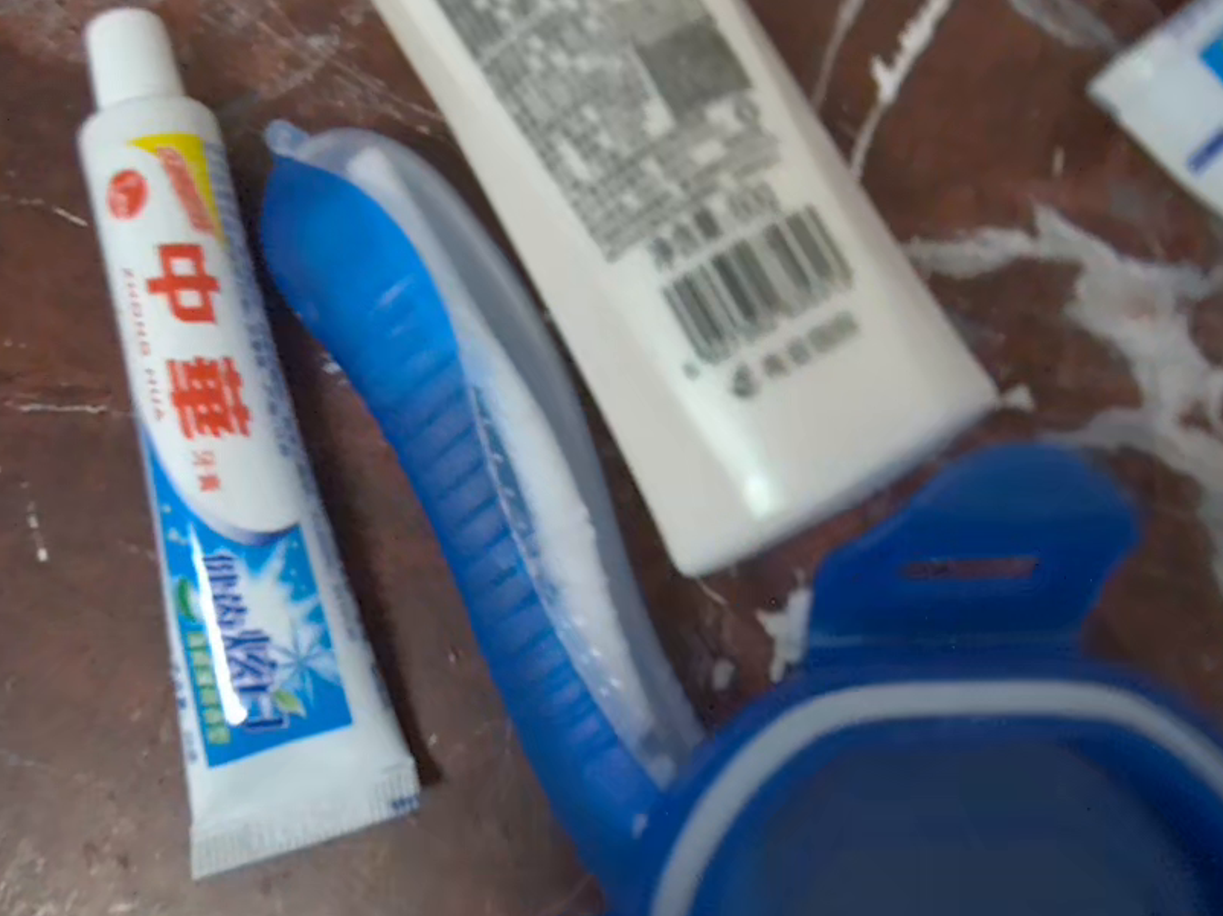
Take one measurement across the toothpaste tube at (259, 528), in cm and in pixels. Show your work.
Physical size ≈ 9.2 cm
Edge pixels: (191, 97), (309, 844)
Apparent size = √((309 − 191)² + (844 − 97)²) = 756 px
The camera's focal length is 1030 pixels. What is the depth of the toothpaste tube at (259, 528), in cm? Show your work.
Distance from the camera = focal length × physical size / apparent size = 1030 × 9.2 / 756 = 12.5 cm
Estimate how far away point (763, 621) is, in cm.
13.2
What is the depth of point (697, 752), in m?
0.120
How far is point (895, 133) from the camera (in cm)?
13.9
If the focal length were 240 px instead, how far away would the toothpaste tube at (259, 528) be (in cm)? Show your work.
Distance from the camera = focal length × physical size / apparent size = 240 × 9.2 / 756 = 2.9 cm
